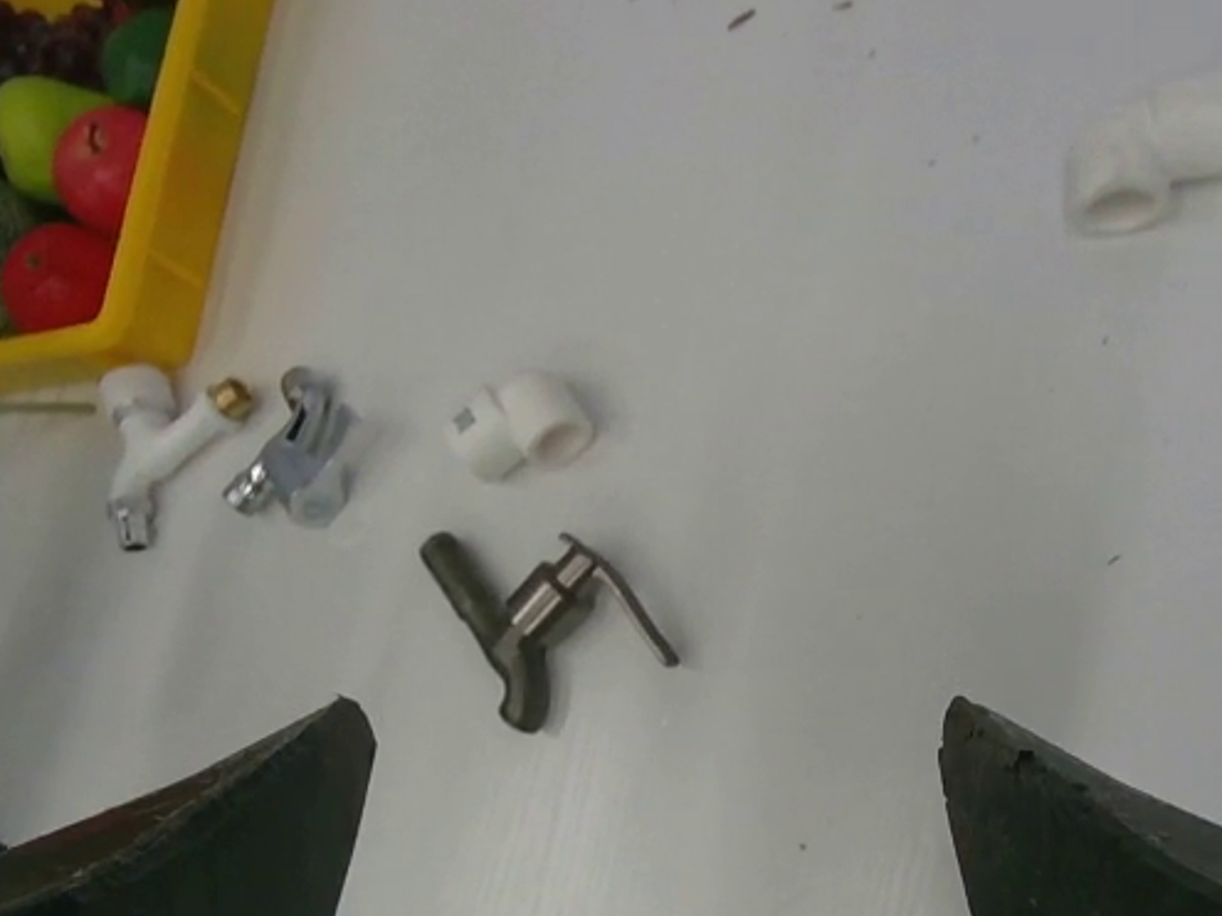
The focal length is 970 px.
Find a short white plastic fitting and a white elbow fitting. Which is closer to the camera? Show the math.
Short white plastic fitting: pixel (1186, 132), depth ≈ 33.6 cm
White elbow fitting: pixel (517, 423), depth ≈ 43.0 cm
Compare the depths: 33.6 < 43.0
Answer: short white plastic fitting
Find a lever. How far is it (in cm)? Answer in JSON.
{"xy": [534, 620], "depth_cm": 41.0}
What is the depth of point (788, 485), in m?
0.40
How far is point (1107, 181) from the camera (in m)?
0.35
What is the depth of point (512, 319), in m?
0.49
